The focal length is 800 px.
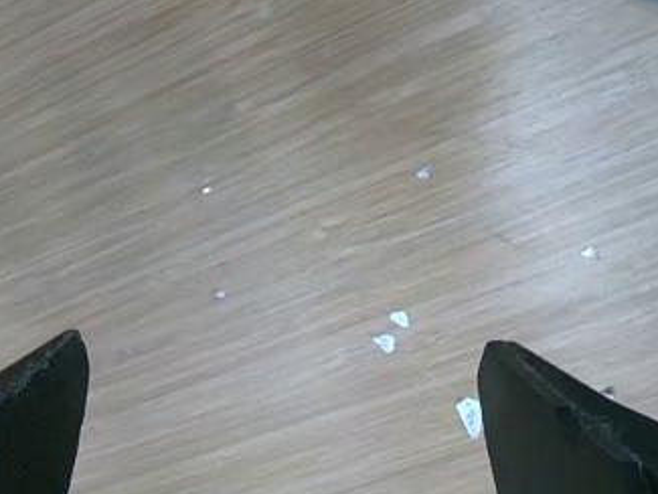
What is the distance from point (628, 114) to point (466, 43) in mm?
54

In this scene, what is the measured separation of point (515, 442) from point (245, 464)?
0.188 m

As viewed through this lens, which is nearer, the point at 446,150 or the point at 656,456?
the point at 656,456

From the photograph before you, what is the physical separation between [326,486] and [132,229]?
120 millimetres

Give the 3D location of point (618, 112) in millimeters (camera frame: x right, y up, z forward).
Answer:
(88, 41, 245)

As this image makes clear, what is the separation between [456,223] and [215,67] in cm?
9.2

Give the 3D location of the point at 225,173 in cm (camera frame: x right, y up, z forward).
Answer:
(-3.4, 2.4, 26.3)

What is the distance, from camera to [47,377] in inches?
4.81

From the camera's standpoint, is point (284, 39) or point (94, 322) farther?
point (94, 322)

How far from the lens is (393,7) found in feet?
0.792

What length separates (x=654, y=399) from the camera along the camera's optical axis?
274 millimetres

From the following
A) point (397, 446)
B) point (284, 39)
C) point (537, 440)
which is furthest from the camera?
point (397, 446)

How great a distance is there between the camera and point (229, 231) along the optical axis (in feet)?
0.885

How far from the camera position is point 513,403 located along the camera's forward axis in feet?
0.426

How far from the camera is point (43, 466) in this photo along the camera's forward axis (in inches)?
4.70

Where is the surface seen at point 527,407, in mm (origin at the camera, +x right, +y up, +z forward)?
(30, -25, 122)

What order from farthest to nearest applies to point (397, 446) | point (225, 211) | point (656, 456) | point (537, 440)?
point (397, 446), point (225, 211), point (537, 440), point (656, 456)

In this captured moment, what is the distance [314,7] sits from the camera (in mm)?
244

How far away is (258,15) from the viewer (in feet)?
0.807

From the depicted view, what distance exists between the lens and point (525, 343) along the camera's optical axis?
0.272 metres

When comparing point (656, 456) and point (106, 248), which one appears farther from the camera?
point (106, 248)

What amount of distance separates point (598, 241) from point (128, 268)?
159 millimetres

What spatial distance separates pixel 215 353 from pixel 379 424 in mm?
65
